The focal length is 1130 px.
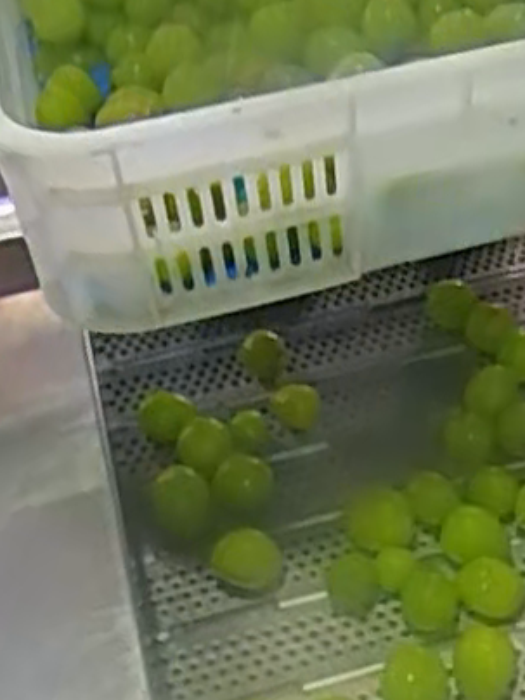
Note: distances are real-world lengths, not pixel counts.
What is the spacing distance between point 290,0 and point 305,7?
0.010m

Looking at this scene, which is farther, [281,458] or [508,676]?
[281,458]

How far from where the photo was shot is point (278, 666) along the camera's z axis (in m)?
0.570

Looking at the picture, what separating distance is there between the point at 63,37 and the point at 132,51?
52 millimetres

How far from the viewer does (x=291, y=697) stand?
55.5cm

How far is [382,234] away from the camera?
1.748ft

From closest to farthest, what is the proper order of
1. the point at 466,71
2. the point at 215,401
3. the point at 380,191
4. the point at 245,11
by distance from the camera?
the point at 466,71, the point at 380,191, the point at 245,11, the point at 215,401

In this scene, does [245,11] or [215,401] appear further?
[215,401]

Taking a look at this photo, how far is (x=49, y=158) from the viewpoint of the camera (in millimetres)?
455

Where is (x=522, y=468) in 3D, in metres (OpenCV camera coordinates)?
(0.148, 0.068, 0.633)

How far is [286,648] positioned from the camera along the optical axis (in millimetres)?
577

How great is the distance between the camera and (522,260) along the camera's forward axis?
79.7cm

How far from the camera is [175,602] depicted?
0.604 m

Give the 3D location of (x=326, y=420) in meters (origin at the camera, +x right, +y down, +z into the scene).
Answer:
(0.040, 0.044, 0.703)

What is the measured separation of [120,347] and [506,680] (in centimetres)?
34.1

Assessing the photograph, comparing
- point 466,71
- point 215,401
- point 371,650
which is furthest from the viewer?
point 215,401

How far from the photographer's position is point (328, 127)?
18.31 inches

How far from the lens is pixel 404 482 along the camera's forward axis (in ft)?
2.043

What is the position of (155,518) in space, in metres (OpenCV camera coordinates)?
(-0.059, 0.094, 0.636)

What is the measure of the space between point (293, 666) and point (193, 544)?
8.9cm

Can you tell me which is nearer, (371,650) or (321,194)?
(321,194)

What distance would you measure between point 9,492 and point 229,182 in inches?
9.45

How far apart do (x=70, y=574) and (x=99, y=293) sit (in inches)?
5.46
